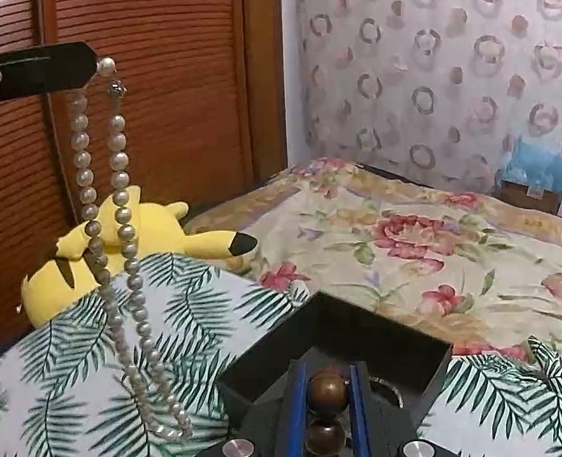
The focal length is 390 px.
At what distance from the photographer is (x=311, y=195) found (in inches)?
53.56

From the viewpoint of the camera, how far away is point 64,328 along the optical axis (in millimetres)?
417

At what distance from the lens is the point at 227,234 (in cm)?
88.0

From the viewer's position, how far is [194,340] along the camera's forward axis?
1.260ft

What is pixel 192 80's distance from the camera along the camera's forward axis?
119.5cm

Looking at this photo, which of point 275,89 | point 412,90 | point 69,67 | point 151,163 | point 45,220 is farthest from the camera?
point 275,89

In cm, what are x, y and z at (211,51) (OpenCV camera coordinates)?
(-24.5, -59.7, 122.1)

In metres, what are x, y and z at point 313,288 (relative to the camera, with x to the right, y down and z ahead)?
(0.075, 0.137, 0.890)

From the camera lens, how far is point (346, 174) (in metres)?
1.497

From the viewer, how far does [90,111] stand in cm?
93.2

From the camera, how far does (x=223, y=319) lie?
1.339 feet

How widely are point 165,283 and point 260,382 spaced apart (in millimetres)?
228

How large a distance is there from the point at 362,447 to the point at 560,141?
2.041 metres

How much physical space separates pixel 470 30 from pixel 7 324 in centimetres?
219.5

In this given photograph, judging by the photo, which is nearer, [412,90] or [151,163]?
[151,163]

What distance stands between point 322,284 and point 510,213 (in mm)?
751

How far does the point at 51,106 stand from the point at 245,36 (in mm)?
746

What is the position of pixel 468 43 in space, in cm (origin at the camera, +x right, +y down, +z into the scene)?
(89.2, -95.6, 164.7)

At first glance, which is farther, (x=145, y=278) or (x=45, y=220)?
(x=45, y=220)

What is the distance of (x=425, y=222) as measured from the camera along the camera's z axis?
1185mm

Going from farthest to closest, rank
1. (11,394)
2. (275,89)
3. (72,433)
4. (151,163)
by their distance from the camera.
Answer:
(275,89) → (151,163) → (11,394) → (72,433)

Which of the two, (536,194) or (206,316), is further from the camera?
(536,194)

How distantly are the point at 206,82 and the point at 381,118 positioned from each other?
46.52 inches
